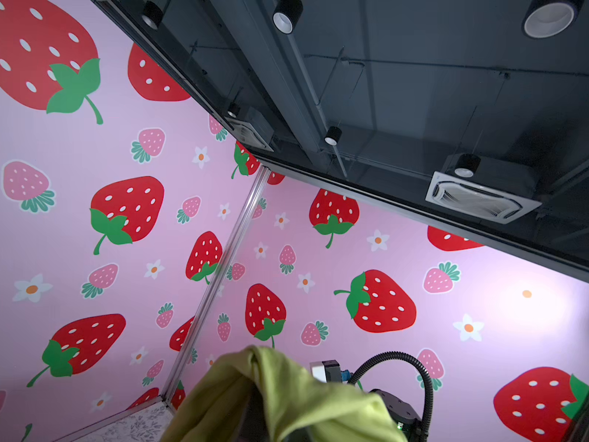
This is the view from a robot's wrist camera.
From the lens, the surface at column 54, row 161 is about 17.8 inches away.
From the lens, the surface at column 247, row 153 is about 35.5 inches away.
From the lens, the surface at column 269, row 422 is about 2.5 inches away.
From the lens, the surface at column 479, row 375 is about 25.0 inches away.
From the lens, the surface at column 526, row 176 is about 102.7 inches away.
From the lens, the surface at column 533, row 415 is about 23.3 inches away.
